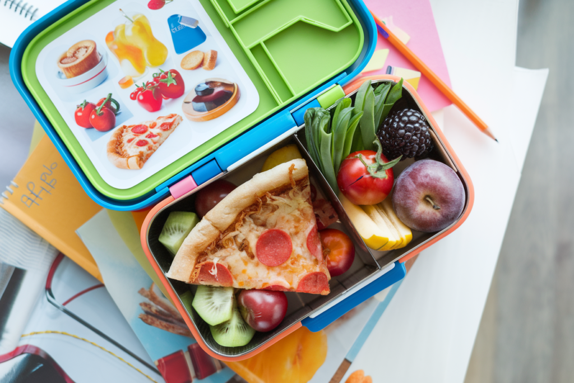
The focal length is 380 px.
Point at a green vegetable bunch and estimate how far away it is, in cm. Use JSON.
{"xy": [345, 124], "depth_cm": 22.9}
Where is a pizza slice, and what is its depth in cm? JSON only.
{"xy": [258, 238], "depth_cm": 24.1}
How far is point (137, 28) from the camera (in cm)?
24.5
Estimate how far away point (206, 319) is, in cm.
23.2
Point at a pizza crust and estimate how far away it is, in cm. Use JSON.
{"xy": [230, 215], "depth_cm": 23.6}
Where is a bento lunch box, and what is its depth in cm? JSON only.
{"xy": [342, 285], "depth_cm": 25.5}
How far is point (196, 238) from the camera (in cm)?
23.3
